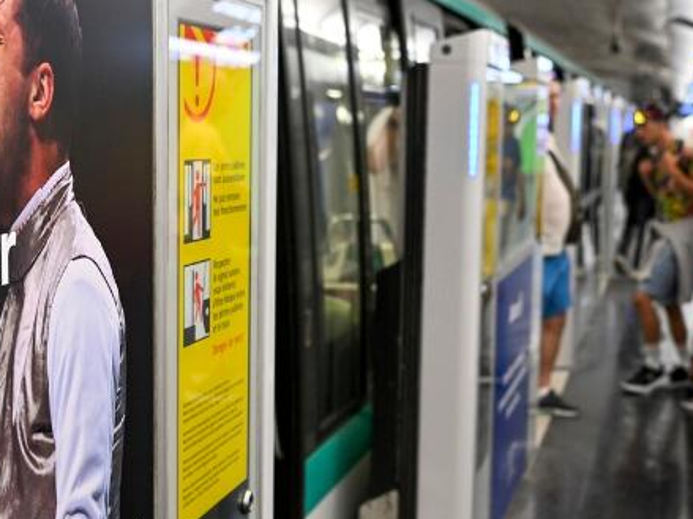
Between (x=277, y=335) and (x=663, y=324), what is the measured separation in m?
7.37

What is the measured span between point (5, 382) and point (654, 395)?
22.0 feet

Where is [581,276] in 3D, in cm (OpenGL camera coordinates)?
(258, -19, -1409)

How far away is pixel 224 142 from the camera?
210cm

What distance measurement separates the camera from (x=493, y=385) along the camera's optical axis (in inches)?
178

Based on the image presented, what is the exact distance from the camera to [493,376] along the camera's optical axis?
14.8 ft

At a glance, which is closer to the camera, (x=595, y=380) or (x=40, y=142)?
(x=40, y=142)

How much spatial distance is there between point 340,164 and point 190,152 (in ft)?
7.48

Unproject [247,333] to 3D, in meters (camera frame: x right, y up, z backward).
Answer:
(-0.17, -0.13, -2.27)

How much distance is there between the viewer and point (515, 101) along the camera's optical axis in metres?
4.79

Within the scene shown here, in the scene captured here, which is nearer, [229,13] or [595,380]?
[229,13]

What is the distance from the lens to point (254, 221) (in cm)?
227

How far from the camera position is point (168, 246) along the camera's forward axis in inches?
75.0

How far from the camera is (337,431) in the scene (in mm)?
4113

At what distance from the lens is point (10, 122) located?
1459mm

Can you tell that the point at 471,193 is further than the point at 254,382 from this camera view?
Yes

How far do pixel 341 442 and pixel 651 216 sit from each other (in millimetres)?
9633

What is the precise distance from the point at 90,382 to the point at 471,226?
7.95 feet

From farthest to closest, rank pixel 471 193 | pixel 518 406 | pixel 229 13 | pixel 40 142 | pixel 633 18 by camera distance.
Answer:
pixel 633 18
pixel 518 406
pixel 471 193
pixel 229 13
pixel 40 142

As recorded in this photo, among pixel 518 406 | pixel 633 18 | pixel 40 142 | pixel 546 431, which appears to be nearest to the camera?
pixel 40 142

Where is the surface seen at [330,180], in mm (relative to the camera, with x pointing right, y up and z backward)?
(-50, 251, -4104)

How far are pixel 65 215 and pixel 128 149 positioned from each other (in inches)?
7.8

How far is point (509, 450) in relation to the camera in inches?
201
